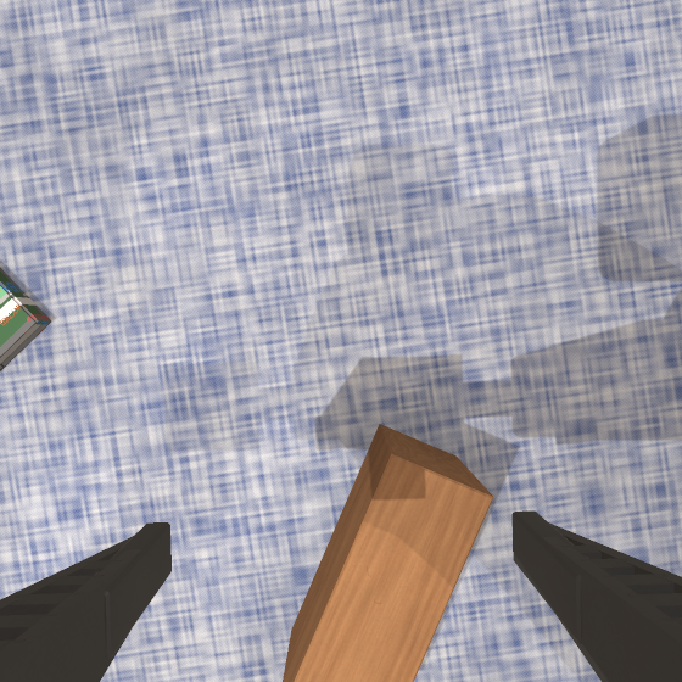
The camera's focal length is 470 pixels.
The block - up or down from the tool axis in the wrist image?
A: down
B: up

A: down

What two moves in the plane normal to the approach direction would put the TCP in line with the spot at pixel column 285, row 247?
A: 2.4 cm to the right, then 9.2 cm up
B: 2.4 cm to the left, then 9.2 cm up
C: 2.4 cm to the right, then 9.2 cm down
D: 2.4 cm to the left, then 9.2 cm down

B: 2.4 cm to the left, then 9.2 cm up

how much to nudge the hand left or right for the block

1.6 cm to the right

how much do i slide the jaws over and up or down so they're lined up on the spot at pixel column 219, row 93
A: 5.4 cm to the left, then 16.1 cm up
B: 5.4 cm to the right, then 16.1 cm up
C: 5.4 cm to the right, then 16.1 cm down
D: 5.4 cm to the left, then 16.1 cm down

A: 5.4 cm to the left, then 16.1 cm up

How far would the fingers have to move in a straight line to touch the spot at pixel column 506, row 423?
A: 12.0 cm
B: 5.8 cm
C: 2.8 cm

A: 12.0 cm

